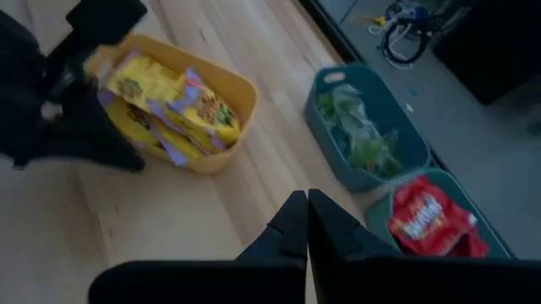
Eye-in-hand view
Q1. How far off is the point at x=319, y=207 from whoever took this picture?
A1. 8.5 cm

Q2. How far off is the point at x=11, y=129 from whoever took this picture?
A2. 15.9 cm

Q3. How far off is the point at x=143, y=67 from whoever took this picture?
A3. 27.9 cm

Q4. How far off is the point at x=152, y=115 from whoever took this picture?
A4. 25.9 cm

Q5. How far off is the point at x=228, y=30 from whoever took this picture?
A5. 40.0 cm

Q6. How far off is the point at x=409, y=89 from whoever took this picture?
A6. 181.3 cm

